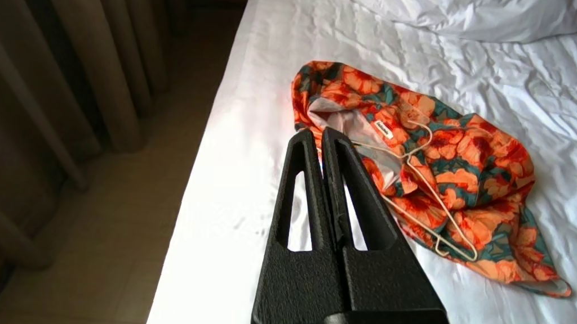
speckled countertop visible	false
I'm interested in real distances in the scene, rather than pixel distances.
point column 21, row 262 / point column 240, row 45 distance	976 mm
the shirt near column 466, row 175 distance from lens	678 mm
est. distance point column 152, row 236 to point column 296, row 85	800 mm
